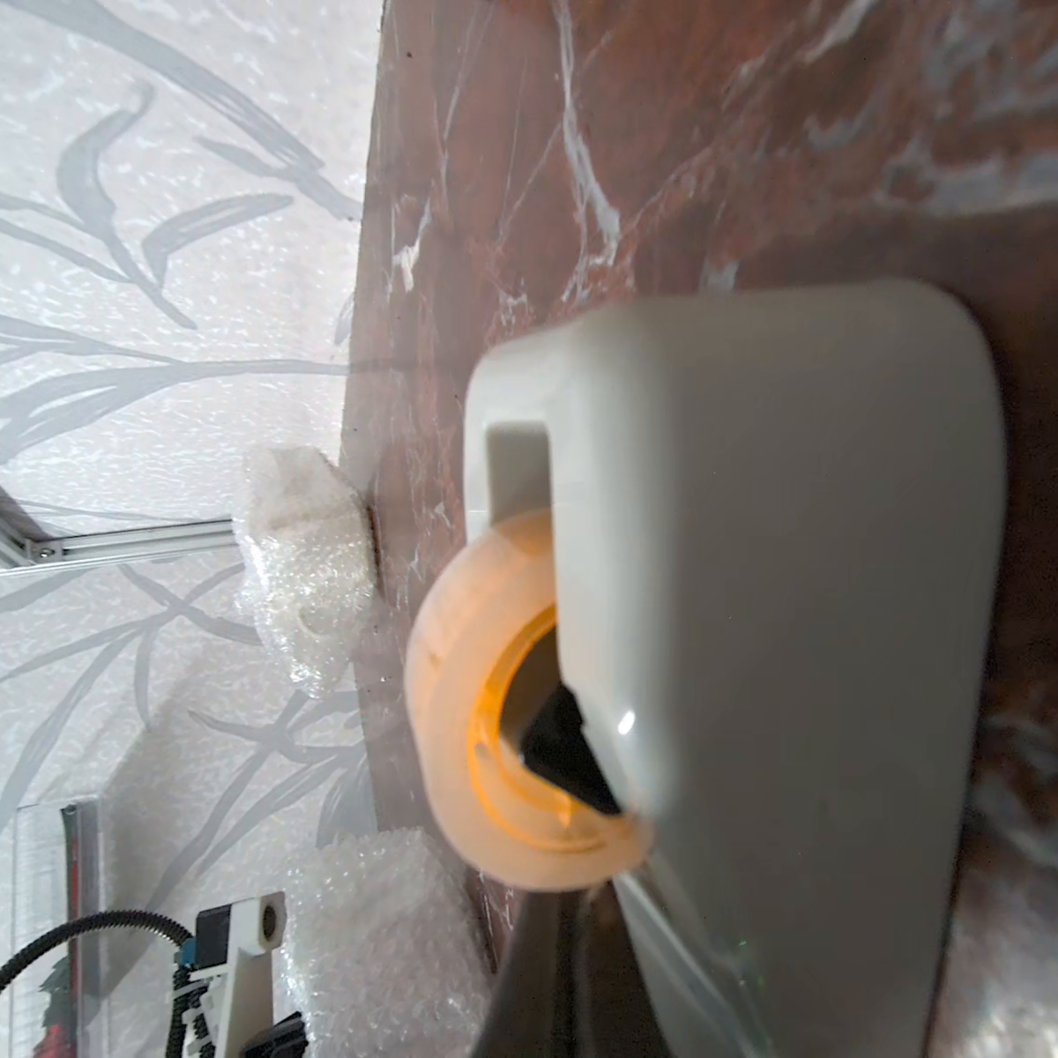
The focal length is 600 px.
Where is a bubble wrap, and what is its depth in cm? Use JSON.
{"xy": [381, 957], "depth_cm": 29.4}
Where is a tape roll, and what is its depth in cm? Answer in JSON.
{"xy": [516, 824], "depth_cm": 7.4}
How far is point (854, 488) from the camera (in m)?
0.061
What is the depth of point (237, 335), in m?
0.541
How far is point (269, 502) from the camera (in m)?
0.485
